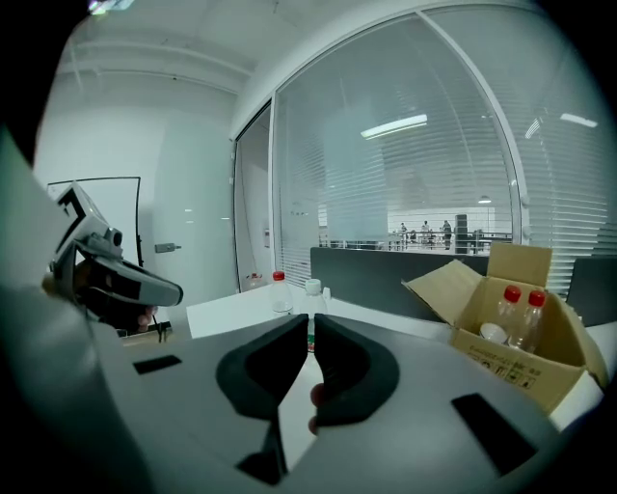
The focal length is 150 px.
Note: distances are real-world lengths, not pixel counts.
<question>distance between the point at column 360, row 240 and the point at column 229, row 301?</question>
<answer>0.710 metres</answer>
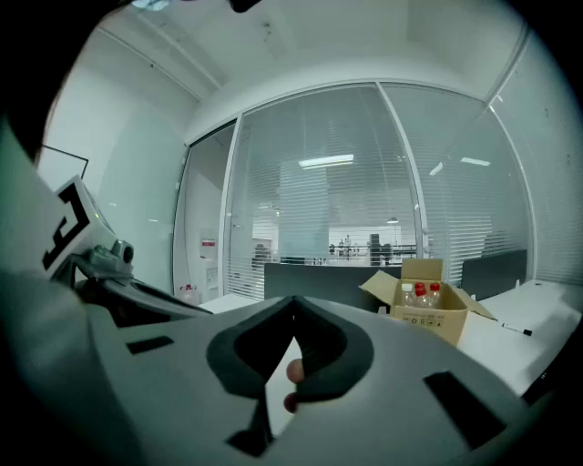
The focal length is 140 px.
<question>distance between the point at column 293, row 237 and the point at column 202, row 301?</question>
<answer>1.865 metres</answer>
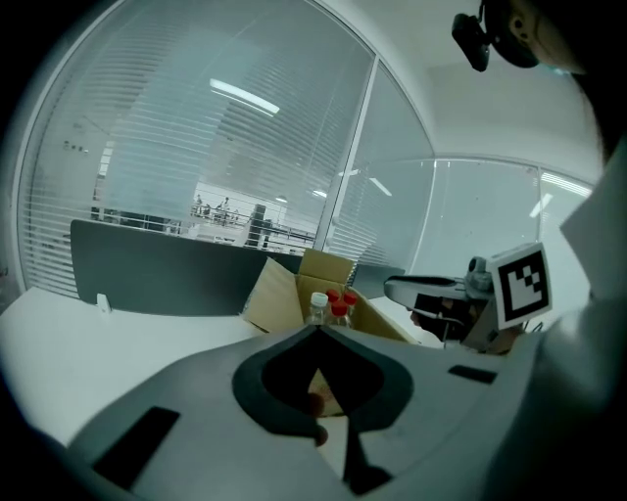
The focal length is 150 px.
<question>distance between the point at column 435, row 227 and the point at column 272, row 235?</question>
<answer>1.629 metres</answer>
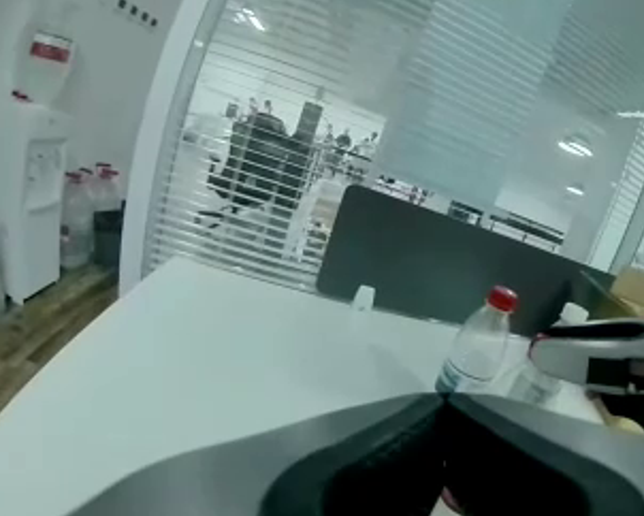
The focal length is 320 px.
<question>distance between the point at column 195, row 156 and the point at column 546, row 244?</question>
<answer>0.864 metres</answer>
